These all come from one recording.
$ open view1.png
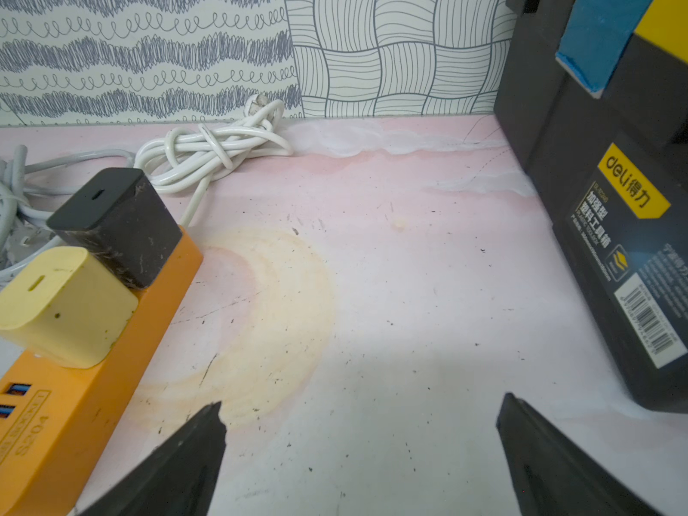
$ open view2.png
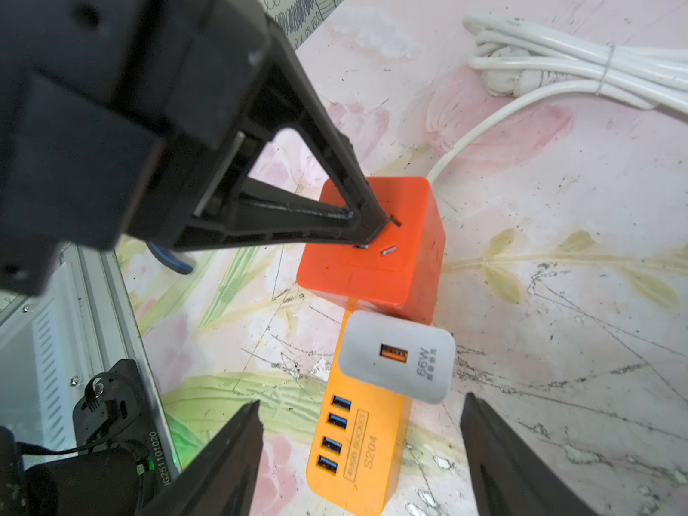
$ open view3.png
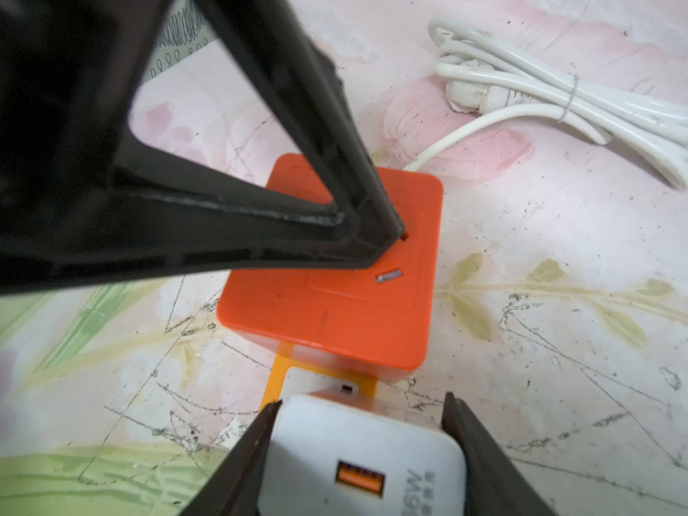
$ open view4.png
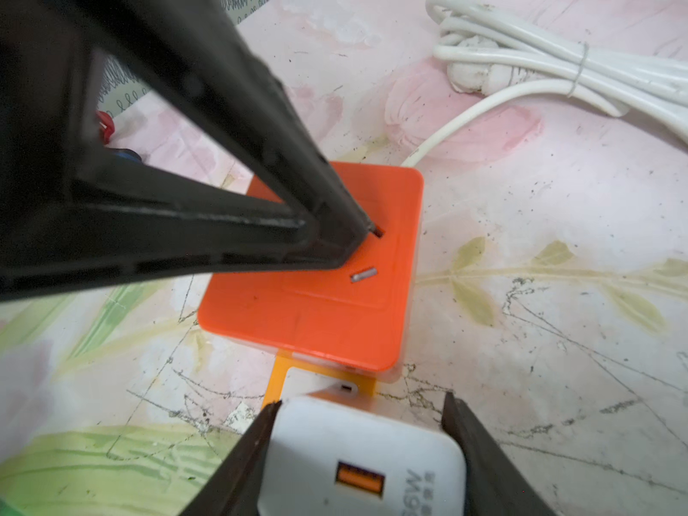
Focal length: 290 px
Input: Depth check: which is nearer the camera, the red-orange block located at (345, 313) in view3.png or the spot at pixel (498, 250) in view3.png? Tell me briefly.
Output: Going with the red-orange block located at (345, 313) in view3.png.
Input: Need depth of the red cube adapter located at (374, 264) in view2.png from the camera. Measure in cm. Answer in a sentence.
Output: Its depth is about 14 cm.
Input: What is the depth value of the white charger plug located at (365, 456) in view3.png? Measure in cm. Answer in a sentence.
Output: The camera is 7 cm from the white charger plug located at (365, 456) in view3.png.
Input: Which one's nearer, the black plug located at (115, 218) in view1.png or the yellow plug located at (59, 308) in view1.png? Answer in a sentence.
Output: The yellow plug is closer.
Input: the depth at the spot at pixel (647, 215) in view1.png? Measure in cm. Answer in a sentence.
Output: It's 14 cm away.
